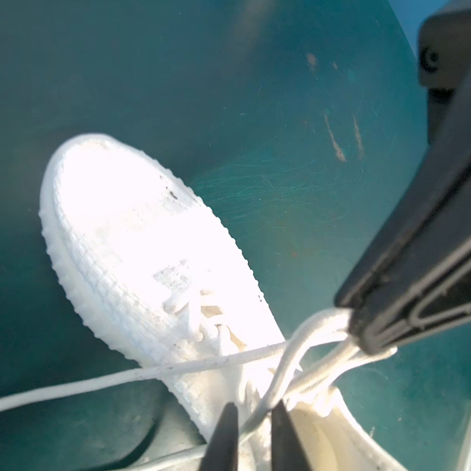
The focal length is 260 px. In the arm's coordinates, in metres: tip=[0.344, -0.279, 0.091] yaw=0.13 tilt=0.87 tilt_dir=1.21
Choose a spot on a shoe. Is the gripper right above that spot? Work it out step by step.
Shoe: pixel (150, 265)
Where the gripper would land: (217, 391)
Offset right in the image ≈ -0.032 m
Offset up in the image ≈ 0.054 m
Image right, in the arm's axes = (cos(yaw), sin(yaw)) = (cos(0.13), sin(0.13)) = (0.992, 0.130)
Image up, in the arm's axes = (-sin(yaw), cos(yaw)) = (-0.130, 0.992)
Move = offset right * image right + offset up * image up = -0.032 * (0.992, 0.130) + 0.054 * (-0.130, 0.992) = (-0.039, 0.049) m
New position = tip + move = (0.344, -0.279) + (-0.039, 0.049) = (0.305, -0.230) m
Length of the move = sqrt((-0.039)^2 + 0.049^2) = 0.063 m
Lined up (within 0.02 m)? 0.063 >= 0.02, so no
